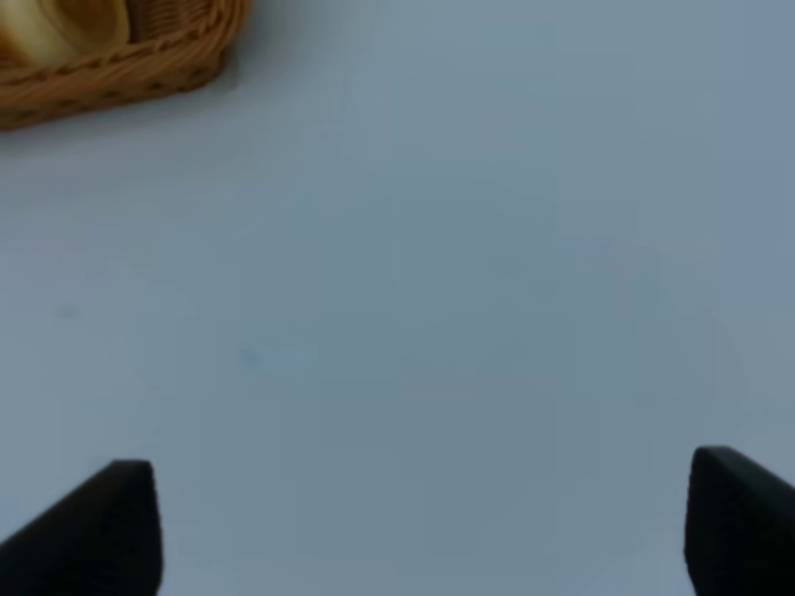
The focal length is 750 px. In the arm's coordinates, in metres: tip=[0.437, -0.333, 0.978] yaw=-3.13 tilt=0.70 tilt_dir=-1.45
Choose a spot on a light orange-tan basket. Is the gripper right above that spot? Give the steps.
Light orange-tan basket: at (178, 50)
Where the gripper would land: (431, 517)
Error right in the picture ~ -0.118 m
Error up in the picture ~ 0.216 m
Picture right, in the arm's axes = (cos(yaw), sin(yaw)) = (cos(-3.13), sin(-3.13)) = (-1.000, -0.012)
Picture up, in the arm's axes = (-sin(yaw), cos(yaw)) = (0.012, -1.000)
Move = error right * picture right + error up * picture up = -0.118 * (-1.000, -0.012) + 0.216 * (0.012, -1.000) = (0.121, -0.215) m
New position = tip + move = (0.437, -0.333) + (0.121, -0.215) = (0.558, -0.548) m
Distance to move = sqrt(0.121**2 + (-0.215)**2) = 0.247 m
Lined up (within 0.02 m)? 0.247 >= 0.02, so no
